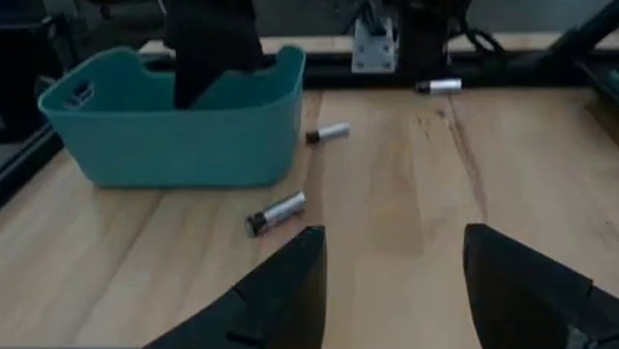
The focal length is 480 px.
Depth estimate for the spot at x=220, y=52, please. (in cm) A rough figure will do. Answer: 31 cm
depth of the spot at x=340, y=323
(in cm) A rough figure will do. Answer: 28 cm
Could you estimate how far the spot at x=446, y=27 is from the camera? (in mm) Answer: 509 mm
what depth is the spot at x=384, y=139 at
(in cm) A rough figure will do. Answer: 45 cm
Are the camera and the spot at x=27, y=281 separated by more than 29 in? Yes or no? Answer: no
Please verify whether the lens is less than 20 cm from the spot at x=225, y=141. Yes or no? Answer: no
